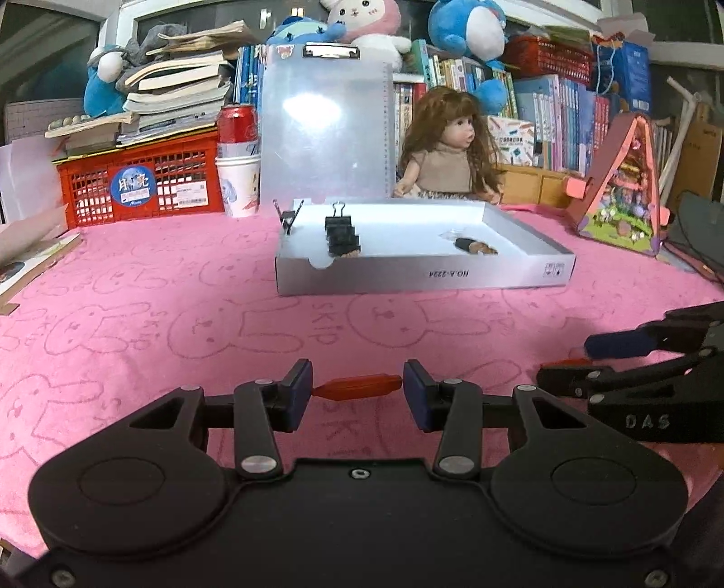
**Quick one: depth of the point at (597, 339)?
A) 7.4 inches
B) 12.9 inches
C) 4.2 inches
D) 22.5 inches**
A

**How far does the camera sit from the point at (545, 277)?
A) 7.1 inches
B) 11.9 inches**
B

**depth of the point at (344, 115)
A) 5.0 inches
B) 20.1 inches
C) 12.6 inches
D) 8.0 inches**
B

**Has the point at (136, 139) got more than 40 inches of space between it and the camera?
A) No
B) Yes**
A

